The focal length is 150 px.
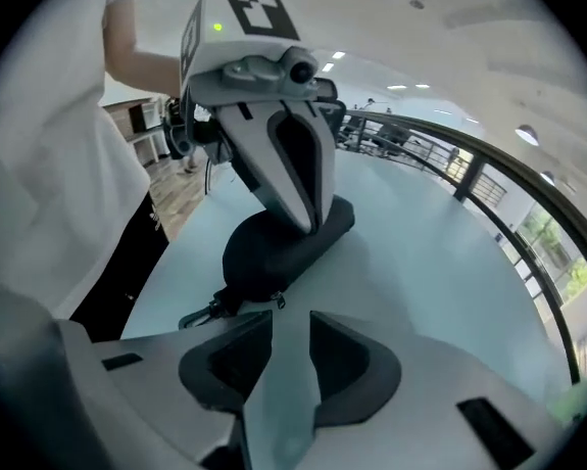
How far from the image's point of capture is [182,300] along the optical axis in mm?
123

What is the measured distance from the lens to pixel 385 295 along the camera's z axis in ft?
0.483

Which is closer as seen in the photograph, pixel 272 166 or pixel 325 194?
pixel 272 166

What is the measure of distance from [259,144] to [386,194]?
13.58 inches

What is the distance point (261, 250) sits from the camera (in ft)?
0.356

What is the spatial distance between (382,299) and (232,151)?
0.191m

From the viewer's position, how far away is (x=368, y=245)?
0.201 m

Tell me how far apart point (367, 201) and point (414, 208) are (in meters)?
0.133

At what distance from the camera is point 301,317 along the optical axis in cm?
12.8

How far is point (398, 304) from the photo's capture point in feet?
0.456

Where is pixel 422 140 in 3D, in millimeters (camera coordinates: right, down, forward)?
(3124, -2305, 2753)

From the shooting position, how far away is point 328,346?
0.246 ft

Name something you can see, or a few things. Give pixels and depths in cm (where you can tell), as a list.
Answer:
- black glasses case [273,251]
- dark metal clip [203,312]: 11.8 cm

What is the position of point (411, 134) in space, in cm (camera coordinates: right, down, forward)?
(280.7, -239.5, 274.3)

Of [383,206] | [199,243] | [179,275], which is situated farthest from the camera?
[383,206]

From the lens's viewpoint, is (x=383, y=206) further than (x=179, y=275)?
Yes

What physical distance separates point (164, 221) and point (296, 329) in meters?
1.719

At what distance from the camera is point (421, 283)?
0.159 metres
